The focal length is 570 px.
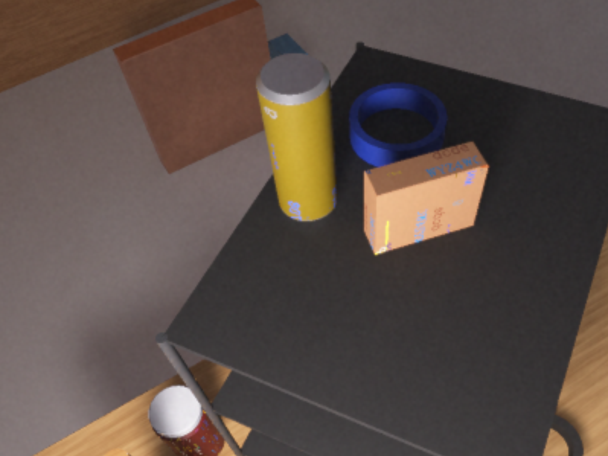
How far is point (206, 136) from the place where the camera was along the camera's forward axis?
2518mm

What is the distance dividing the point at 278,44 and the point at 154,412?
2.07 m

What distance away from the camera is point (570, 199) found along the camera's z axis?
1.653 ft

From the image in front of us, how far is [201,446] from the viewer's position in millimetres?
795

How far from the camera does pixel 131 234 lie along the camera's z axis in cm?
236.0

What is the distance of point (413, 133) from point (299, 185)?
158 millimetres

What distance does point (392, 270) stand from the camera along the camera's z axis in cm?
47.3

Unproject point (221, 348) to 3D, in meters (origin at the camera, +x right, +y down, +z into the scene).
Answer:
(-0.065, 0.094, 0.442)

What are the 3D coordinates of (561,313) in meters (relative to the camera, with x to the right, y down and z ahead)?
(0.204, 0.067, 0.433)

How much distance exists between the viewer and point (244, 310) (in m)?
0.46

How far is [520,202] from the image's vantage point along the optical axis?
0.51m

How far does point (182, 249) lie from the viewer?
229.0 cm
